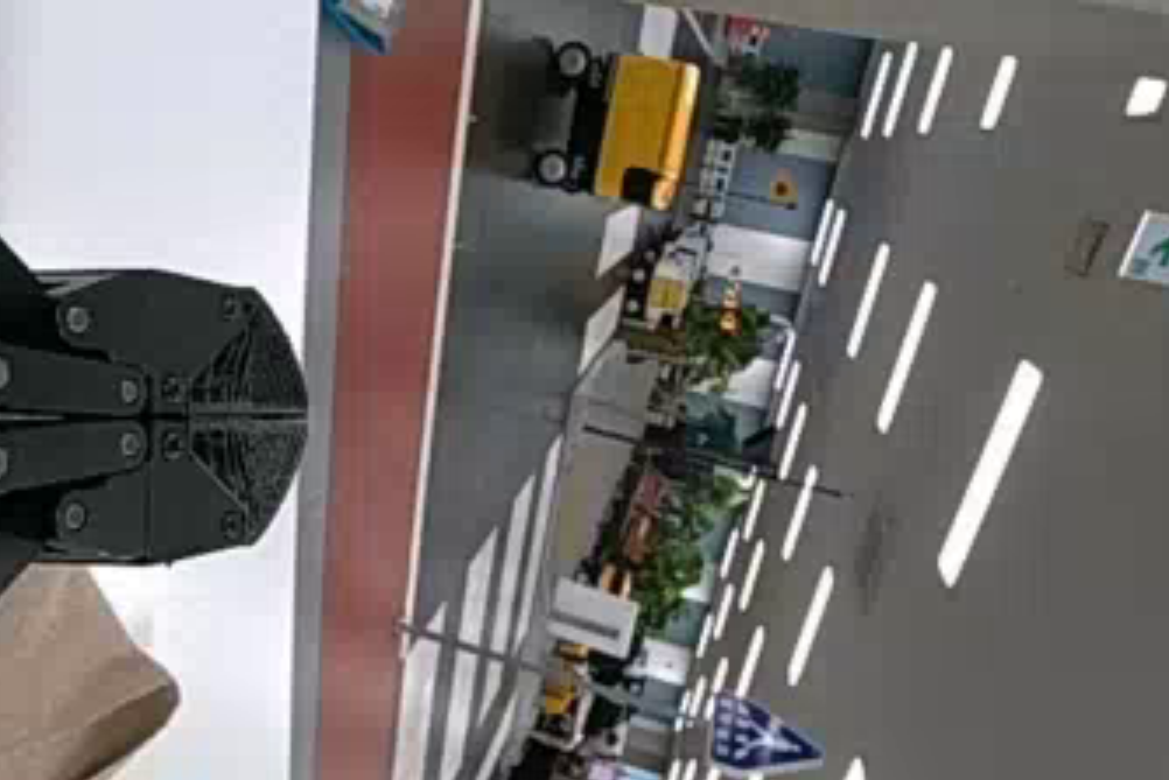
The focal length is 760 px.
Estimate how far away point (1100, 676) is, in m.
2.616
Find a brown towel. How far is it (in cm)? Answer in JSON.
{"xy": [47, 697], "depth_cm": 41.9}
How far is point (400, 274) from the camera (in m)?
2.797
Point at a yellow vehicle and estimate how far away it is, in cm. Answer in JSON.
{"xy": [617, 162], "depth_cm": 390.8}
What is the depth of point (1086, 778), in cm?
255.3
